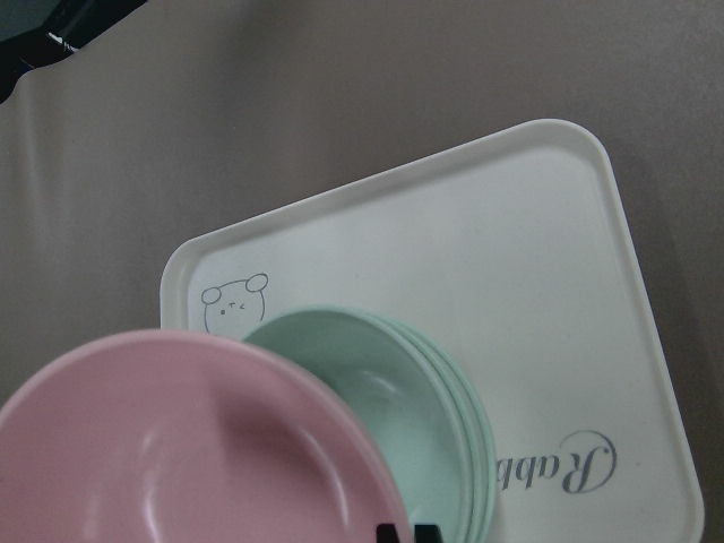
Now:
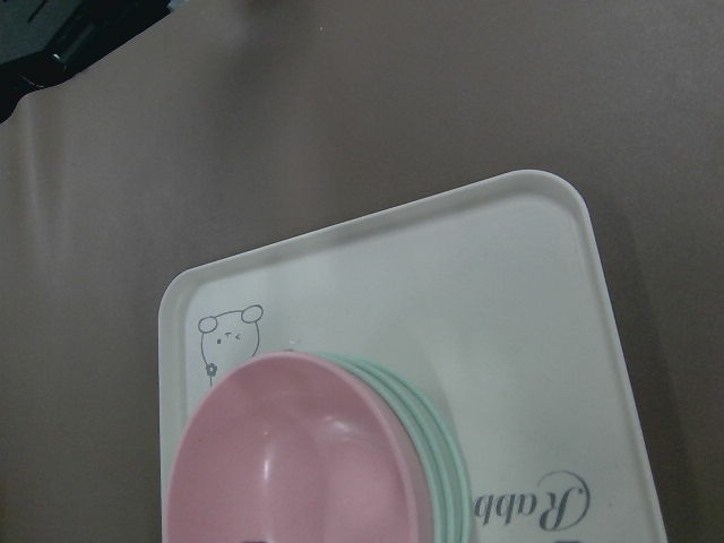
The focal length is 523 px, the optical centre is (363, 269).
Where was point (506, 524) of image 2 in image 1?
[526, 488]
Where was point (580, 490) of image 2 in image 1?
[606, 450]
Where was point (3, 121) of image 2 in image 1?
[2, 102]
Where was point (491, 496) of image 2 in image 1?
[510, 459]
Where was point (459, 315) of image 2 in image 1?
[474, 273]
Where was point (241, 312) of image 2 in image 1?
[246, 282]
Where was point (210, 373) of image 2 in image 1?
hidden
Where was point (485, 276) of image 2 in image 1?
[501, 232]
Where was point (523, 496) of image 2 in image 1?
[544, 458]
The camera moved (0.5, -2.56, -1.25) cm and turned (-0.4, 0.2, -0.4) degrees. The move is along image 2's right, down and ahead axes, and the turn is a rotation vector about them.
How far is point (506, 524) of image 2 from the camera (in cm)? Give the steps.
Same point in image 1: (526, 488)
Lens distortion: small
Corrected for the turn = (526, 488) rotated by (0.4, -0.2, 0.4) degrees = (522, 485)
Disparity in y = 485 - 524 = -39 px
Pixels from centre = 485 - 269 = 216 px
Depth = (focal length * move down - pixels from centre * move ahead) / disparity = (523 * (-2.56) - 216 * (-1.25)) / (-39) = (-1338.88 - (-270)) / (-39) = -1068.88 / (-39) = 27.4 cm
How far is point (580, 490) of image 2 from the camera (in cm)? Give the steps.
Same point in image 1: (606, 450)
Lens distortion: small
Corrected for the turn = (606, 450) rotated by (0.4, -0.2, 0.4) degrees = (602, 447)
Disparity in y = 447 - 490 = -43 px
Pixels from centre = 447 - 269 = 178 px
Depth = (focal length * move down - pixels from centre * move ahead) / disparity = (523 * (-2.56) - 178 * (-1.25)) / (-43) = (-1338.88 - (-222.5)) / (-43) = -1116.38 / (-43) = 26.0 cm
